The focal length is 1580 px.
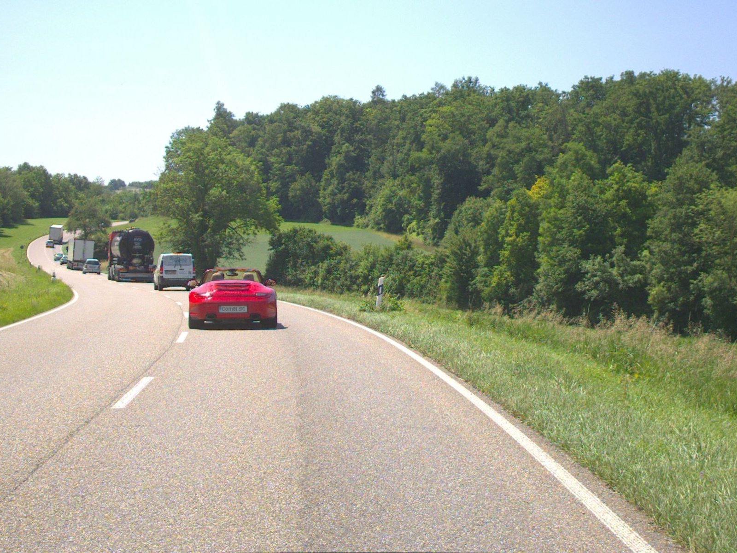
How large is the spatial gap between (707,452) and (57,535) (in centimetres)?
478

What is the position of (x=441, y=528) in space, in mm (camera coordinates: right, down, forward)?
(406, 1398, 8837)

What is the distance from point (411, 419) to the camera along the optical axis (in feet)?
48.5

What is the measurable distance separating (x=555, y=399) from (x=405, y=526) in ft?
20.7

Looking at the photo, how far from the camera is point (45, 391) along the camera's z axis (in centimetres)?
1743

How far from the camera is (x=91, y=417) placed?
1469 centimetres

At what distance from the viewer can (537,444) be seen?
12.8 m

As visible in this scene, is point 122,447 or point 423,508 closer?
point 423,508

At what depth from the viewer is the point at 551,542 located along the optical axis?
842 centimetres

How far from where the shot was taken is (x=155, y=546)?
821 cm

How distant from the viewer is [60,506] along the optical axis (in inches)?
375

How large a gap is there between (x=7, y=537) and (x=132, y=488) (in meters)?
1.82

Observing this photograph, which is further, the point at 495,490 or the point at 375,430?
the point at 375,430

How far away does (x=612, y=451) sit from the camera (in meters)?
11.3

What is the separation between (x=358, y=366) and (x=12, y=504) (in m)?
11.9

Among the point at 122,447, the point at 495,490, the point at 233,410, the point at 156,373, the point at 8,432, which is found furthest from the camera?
the point at 156,373

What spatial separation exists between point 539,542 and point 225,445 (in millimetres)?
4664

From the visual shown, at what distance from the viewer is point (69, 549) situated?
26.8 ft

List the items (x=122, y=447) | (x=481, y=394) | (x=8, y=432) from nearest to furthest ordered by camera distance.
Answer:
(x=122, y=447) → (x=8, y=432) → (x=481, y=394)

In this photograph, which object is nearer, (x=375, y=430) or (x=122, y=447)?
(x=122, y=447)

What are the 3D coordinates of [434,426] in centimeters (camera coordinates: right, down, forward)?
(59, 132, 1402)

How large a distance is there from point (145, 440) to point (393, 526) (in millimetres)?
4513

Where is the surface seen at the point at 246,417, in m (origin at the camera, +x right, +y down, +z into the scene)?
(-1.14, 1.31, 14.73)
